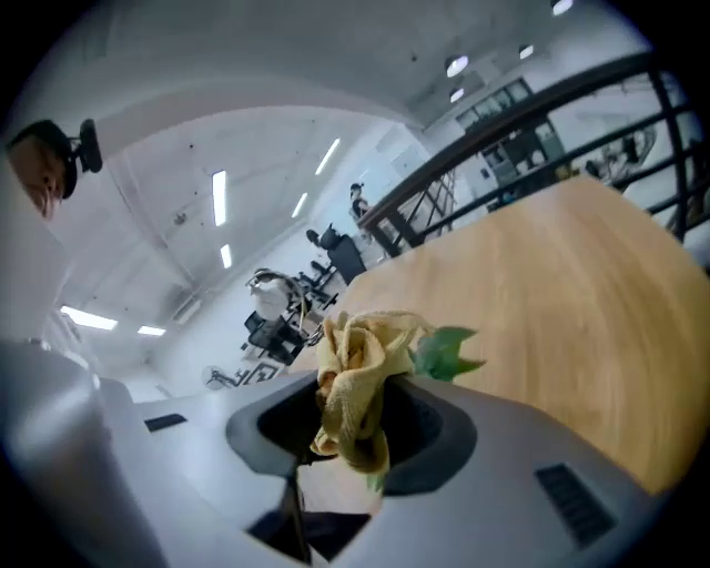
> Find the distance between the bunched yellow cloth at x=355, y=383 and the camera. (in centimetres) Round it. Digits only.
8
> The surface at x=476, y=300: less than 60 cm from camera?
yes
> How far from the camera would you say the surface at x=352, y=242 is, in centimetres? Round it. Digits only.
127
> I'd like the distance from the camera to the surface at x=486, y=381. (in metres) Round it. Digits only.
0.17
